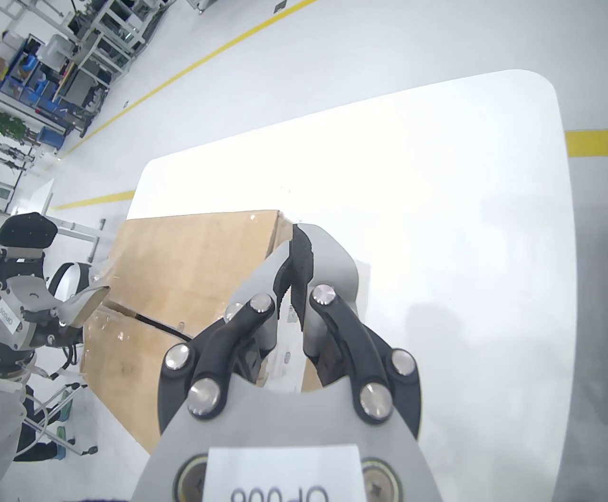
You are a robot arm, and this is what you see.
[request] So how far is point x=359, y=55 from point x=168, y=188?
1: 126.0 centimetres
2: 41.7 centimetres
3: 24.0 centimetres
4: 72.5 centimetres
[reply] 1
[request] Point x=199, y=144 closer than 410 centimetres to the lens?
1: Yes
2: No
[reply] 1
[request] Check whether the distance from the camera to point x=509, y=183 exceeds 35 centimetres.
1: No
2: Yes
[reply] 1
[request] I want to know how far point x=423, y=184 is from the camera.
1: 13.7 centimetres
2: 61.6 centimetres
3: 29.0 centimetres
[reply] 3
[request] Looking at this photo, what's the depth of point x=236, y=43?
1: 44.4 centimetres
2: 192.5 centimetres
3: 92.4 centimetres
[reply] 2
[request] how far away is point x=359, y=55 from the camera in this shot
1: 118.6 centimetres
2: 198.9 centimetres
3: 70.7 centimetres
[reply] 1
